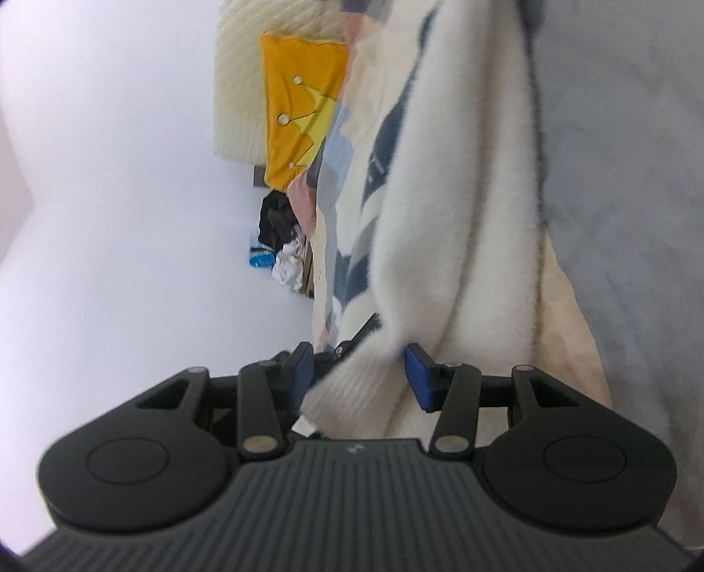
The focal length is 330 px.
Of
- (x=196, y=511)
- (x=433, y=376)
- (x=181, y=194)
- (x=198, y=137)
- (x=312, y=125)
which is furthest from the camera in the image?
(x=181, y=194)

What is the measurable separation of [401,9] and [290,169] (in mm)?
911

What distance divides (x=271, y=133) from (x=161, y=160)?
2.328 ft

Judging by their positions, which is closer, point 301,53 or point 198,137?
point 301,53

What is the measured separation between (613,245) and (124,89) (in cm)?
167.9

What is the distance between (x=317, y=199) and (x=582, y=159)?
923 millimetres

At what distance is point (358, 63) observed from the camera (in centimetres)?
63.8

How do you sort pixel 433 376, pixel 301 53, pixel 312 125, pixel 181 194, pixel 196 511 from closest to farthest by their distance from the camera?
1. pixel 196 511
2. pixel 433 376
3. pixel 301 53
4. pixel 312 125
5. pixel 181 194

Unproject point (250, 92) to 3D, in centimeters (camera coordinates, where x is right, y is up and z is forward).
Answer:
(-41.0, 68.4, 105.8)

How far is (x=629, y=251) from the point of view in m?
0.080

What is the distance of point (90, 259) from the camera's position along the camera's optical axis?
125.0 cm

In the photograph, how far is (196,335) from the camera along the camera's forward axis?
53.44 inches

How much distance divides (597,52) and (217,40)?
124.9 cm

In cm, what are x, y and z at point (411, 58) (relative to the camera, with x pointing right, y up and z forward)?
(6.1, 24.6, 31.6)

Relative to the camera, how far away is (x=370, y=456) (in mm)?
54

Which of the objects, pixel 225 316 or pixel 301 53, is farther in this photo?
pixel 225 316

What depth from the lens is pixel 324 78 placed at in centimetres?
87.0

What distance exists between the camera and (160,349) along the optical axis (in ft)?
4.211

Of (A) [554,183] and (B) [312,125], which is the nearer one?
(A) [554,183]

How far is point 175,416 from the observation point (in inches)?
2.34

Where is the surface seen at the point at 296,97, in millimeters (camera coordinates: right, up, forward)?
(-203, 573, 952)

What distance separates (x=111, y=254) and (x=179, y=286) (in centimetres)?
43.1

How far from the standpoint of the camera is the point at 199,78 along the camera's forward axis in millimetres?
1057
